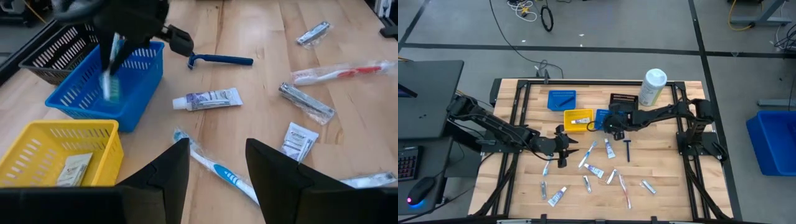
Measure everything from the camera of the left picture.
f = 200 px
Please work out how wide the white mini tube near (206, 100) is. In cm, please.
roughly 2.4 centimetres

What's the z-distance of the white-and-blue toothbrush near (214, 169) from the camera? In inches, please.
roughly 9.2 inches

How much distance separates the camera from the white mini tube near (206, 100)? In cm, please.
roughly 29.0 centimetres

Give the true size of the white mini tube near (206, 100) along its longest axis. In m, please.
roughly 0.101 metres

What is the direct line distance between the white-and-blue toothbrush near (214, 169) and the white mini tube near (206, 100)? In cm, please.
roughly 10.1 centimetres

